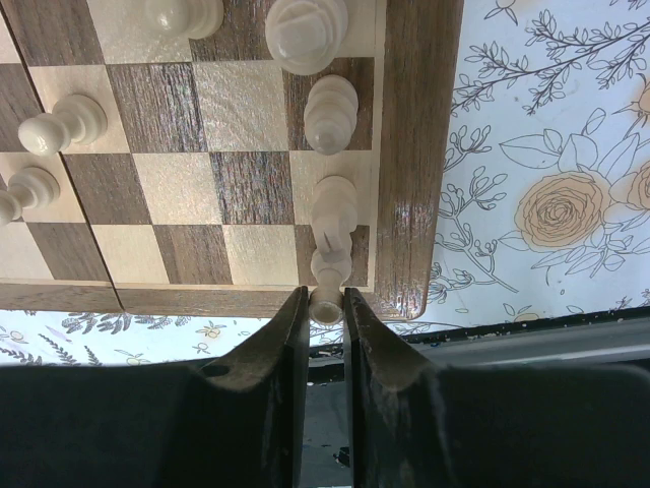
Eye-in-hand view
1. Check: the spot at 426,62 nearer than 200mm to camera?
yes
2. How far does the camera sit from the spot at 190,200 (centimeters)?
roughly 15.8cm
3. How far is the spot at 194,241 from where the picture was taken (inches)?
roughly 6.6in
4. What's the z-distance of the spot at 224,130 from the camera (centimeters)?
roughly 14.2cm
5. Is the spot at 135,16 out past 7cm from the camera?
yes
